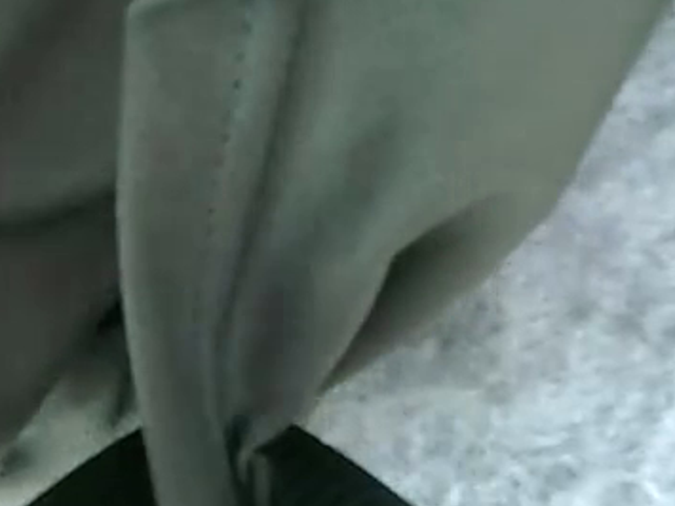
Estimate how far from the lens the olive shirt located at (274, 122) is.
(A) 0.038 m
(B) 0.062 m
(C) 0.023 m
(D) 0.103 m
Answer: D
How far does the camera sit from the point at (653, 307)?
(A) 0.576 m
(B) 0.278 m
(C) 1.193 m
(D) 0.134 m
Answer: D
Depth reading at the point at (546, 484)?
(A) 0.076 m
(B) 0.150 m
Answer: B
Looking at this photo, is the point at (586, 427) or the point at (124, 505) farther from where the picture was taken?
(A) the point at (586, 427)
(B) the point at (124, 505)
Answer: A
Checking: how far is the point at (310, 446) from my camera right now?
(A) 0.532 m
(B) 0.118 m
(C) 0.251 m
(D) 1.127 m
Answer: B
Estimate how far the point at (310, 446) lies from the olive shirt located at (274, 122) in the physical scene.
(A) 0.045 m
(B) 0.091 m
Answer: A
